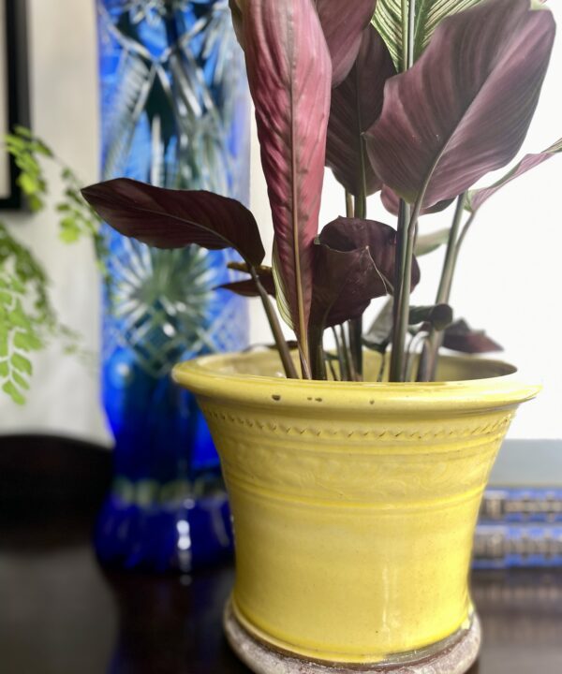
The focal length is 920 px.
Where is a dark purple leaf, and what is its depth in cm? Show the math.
Pixel: (177, 217)
Endpoints: (83, 195), (259, 238)
Apparent size = sqrt((259 - 83)^2 + (238 - 195)^2) = 181 px
Actual size ≈ 9.9 cm
Distance = focal length * actual size / apparent size = 920 * 9.9 / 181 = 50.3 cm
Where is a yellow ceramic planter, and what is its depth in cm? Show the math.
Pixel: (354, 507)
Endpoints: (360, 670), (368, 358)
Apparent size = sqrt((368 - 360)^2 + (670 - 358)^2) = 312 px
Actual size ≈ 17.3 cm
Distance = focal length * actual size / apparent size = 920 * 17.3 / 312 = 51.0 cm
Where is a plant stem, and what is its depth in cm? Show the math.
Pixel: (441, 296)
Endpoints: (424, 380), (464, 193)
Apparent size = sqrt((464 - 424)^2 + (380 - 193)^2) = 191 px
Actual size ≈ 12.0 cm
Distance = focal length * actual size / apparent size = 920 * 12.0 / 191 = 57.8 cm
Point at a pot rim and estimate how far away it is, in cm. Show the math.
Pixel: (355, 393)
Endpoints: (172, 376), (535, 393)
Apparent size = sqrt((535 - 172)^2 + (393 - 376)^2) = 363 px
Actual size ≈ 18.9 cm
Distance = focal length * actual size / apparent size = 920 * 18.9 / 363 = 47.9 cm
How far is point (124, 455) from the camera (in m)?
0.704
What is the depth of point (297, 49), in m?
0.436
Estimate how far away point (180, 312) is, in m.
0.697
